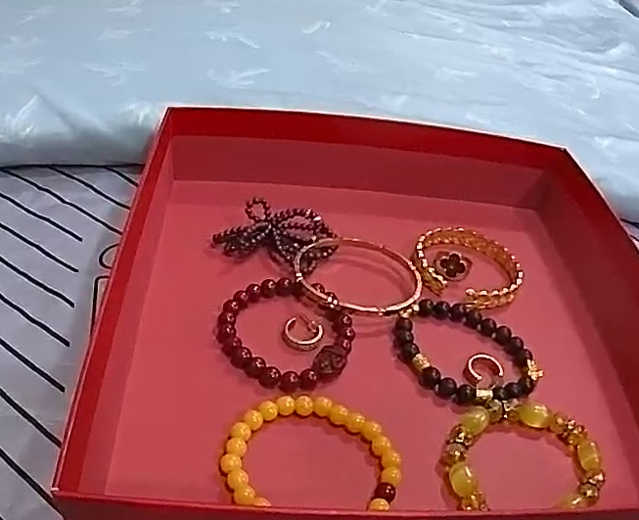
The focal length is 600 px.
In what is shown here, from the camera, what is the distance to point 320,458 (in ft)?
0.690

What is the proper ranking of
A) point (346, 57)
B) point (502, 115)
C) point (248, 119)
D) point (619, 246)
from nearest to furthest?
1. point (619, 246)
2. point (248, 119)
3. point (502, 115)
4. point (346, 57)

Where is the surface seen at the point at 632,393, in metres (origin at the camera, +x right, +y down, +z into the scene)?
(0.151, 0.054, 0.254)

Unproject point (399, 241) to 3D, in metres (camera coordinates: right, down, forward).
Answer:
(0.043, -0.011, 0.323)

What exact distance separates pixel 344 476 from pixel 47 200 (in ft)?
0.765

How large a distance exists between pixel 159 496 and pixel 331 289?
132 millimetres

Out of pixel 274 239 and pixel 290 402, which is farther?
pixel 274 239

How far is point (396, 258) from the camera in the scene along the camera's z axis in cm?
29.8

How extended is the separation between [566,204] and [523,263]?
0.050 metres

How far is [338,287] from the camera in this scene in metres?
0.288

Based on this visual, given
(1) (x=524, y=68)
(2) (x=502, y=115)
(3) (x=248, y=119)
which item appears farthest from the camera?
(1) (x=524, y=68)

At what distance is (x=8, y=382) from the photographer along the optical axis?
0.219 meters

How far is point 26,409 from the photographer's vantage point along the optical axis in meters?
0.210

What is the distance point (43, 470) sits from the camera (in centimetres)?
19.1

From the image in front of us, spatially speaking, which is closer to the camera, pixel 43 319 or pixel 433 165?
pixel 43 319

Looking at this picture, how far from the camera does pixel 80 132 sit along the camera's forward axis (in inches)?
12.82

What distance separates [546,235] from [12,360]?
0.301m

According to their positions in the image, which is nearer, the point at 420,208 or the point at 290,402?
the point at 290,402

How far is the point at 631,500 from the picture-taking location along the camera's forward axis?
0.693 ft

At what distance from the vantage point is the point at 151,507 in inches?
5.48

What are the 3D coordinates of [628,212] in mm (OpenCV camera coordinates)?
(210, -40, 370)

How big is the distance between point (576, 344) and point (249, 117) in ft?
0.679

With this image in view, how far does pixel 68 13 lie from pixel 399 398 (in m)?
0.470
